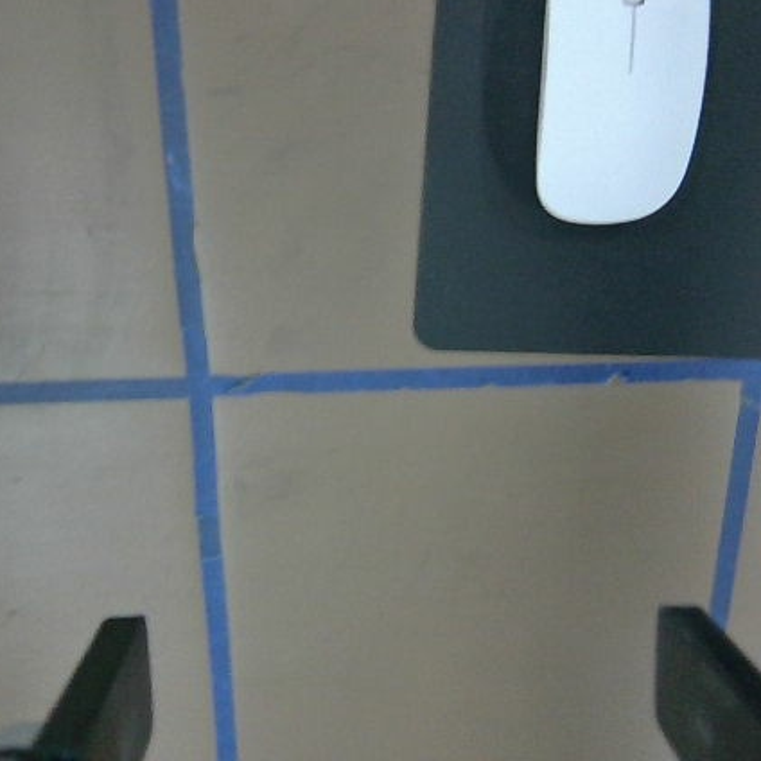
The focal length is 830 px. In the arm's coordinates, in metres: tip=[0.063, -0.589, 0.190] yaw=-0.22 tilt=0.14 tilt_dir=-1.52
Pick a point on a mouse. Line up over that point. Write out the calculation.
Mouse: pixel (621, 60)
Going straight down, the gripper lands at: (346, 357)
Offset right in the image ≈ 0.098 m
Offset up in the image ≈ 0.113 m
Image right, in the arm's axes = (cos(yaw), sin(yaw)) = (cos(-0.22), sin(-0.22)) = (0.976, -0.218)
Image up, in the arm's axes = (-sin(yaw), cos(yaw)) = (0.218, 0.976)
Move = offset right * image right + offset up * image up = 0.098 * (0.976, -0.218) + 0.113 * (0.218, 0.976) = (0.120, 0.089) m
Target = tip + move = (0.063, -0.589) + (0.120, 0.089) = (0.183, -0.500) m
Length of the move = sqrt(0.120^2 + 0.089^2) = 0.149 m
Lined up to begin with (within 0.02 m)? 0.149 >= 0.02, so no
